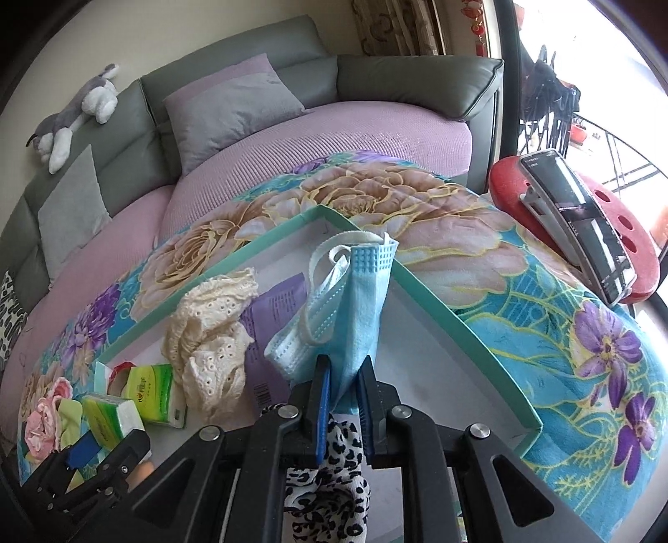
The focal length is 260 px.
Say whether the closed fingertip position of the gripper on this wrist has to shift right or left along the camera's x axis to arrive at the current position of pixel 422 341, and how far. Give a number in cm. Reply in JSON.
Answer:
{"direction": "right", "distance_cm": 5.2}

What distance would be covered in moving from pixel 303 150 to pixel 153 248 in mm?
365

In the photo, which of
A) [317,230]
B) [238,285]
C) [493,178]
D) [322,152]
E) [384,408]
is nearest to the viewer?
[384,408]

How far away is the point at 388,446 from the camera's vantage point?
0.216ft

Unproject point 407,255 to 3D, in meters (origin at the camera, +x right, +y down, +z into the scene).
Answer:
(0.052, -0.030, 0.188)

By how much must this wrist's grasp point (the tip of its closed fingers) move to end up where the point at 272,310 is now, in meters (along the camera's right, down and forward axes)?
(-0.045, -0.027, 0.037)

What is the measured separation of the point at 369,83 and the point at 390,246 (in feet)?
3.009

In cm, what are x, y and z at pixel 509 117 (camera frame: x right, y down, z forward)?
(73.0, -75.9, 71.4)

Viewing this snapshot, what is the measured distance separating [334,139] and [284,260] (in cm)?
35.4

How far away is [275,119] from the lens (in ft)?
1.985

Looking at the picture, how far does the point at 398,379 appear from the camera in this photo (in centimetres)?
14.4

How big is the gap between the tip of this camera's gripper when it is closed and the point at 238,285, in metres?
0.083

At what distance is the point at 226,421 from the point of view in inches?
5.61

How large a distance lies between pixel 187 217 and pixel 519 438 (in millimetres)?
530

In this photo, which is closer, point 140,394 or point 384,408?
point 384,408

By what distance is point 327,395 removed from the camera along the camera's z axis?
0.290 ft

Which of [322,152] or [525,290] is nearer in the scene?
[525,290]

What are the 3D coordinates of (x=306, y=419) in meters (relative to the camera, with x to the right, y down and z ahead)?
(-0.010, 0.039, 0.074)

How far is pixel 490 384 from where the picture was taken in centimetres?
11.6

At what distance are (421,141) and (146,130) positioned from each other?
988 millimetres

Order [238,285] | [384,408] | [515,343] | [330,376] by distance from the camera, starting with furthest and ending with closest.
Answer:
[238,285]
[515,343]
[330,376]
[384,408]

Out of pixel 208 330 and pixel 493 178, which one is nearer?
pixel 208 330

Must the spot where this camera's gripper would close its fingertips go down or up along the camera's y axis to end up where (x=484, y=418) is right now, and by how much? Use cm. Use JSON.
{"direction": "down", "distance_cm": 3.3}

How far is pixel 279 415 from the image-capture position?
74mm

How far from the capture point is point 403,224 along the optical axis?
0.695ft

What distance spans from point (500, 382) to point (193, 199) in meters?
0.551

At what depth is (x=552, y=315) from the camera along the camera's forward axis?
0.125 meters
